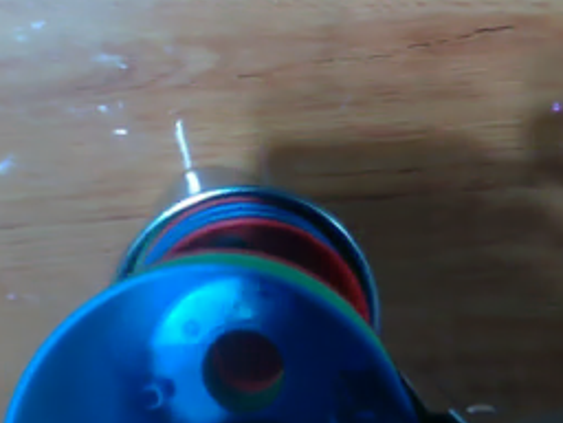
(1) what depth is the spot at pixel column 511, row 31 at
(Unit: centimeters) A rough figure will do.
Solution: Approx. 46 cm.
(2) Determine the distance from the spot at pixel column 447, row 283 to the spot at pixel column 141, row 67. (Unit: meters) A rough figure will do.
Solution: Approx. 0.18 m.
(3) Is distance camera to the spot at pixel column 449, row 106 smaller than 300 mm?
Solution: No.
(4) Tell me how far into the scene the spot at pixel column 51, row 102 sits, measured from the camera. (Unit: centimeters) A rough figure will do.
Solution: Approx. 44 cm.
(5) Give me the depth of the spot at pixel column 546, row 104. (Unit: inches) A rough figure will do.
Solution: Approx. 19 in.
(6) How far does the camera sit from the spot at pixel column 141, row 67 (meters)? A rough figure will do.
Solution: Approx. 0.44 m.
